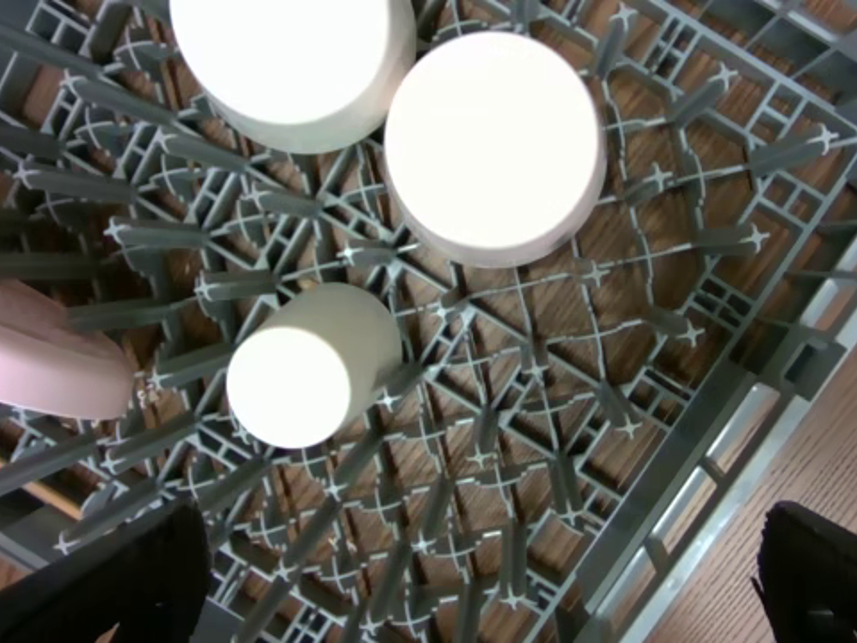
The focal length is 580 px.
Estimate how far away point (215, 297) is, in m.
0.308
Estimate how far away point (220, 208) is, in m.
0.356
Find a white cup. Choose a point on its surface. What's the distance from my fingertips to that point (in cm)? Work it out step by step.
Where the fingertips would meet: at (481, 532), depth ≈ 9.5 cm
White cup: at (315, 359), depth ≈ 25.6 cm
Ahead = object depth - fingertip depth = 25.6 - 9.5 = 16.1 cm
Right of the fingertips ≈ -7.4 cm
Down from the fingertips ≈ -1.7 cm
Straight-line distance = sqrt(ahead^2 + right^2 + down^2) = sqrt(16.1^2 + (-7.4)^2 + (-1.7)^2) = 17.8 cm
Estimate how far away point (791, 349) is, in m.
0.284
